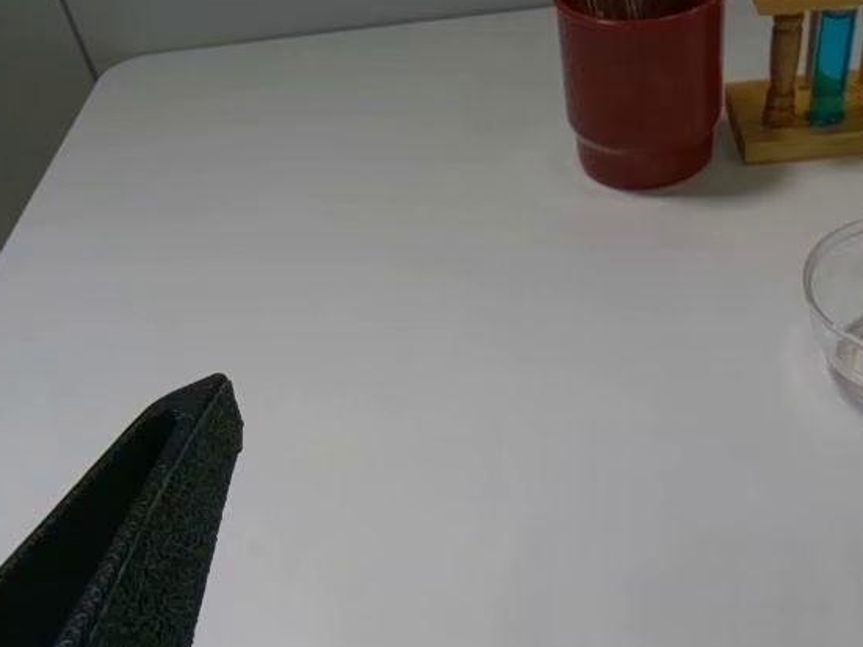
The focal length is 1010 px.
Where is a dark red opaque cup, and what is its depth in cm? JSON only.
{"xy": [639, 63], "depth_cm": 45.0}
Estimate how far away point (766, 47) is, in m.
0.572
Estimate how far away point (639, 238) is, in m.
0.473
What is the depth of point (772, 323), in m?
0.424
